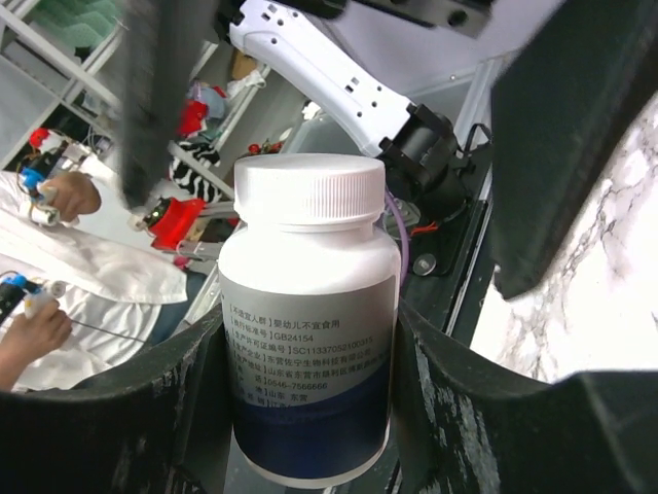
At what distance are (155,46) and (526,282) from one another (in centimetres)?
9.0

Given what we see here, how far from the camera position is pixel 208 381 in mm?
100

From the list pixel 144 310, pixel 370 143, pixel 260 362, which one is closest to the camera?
pixel 260 362

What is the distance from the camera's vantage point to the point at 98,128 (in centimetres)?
236.6

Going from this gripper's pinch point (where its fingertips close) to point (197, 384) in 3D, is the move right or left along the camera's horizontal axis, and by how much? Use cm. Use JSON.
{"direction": "left", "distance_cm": 2.5}

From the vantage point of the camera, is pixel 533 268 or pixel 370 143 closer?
pixel 533 268

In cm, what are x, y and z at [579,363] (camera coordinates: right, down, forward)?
(20.9, 9.7, 33.8)

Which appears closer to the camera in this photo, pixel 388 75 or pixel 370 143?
pixel 370 143

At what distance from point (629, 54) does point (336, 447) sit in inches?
4.35

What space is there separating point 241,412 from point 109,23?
7.552 ft

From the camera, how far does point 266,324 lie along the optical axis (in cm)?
9.5

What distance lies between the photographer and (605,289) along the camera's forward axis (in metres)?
0.35

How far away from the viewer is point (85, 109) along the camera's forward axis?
7.614 ft

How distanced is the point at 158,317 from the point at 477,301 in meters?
0.86

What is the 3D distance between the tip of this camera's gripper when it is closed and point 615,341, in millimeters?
305

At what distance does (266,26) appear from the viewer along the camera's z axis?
0.39m

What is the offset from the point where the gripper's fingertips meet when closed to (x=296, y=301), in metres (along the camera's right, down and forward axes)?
(-0.002, -0.008, -0.057)

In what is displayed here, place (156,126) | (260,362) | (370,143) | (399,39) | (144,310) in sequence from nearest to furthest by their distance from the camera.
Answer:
(156,126)
(260,362)
(370,143)
(399,39)
(144,310)

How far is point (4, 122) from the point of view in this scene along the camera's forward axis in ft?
7.23

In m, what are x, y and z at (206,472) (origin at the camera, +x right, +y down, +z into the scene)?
(-0.031, 0.055, 0.098)

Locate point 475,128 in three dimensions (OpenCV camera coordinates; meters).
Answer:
(0.205, -0.172, 0.572)

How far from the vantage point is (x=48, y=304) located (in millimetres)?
674

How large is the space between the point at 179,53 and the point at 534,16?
0.65 m

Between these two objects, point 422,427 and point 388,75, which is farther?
point 388,75

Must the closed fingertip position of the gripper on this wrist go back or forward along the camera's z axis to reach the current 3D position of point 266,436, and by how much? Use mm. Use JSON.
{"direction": "back", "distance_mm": 42}

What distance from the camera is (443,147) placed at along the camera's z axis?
1.413 feet

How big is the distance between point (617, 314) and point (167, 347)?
1.224ft
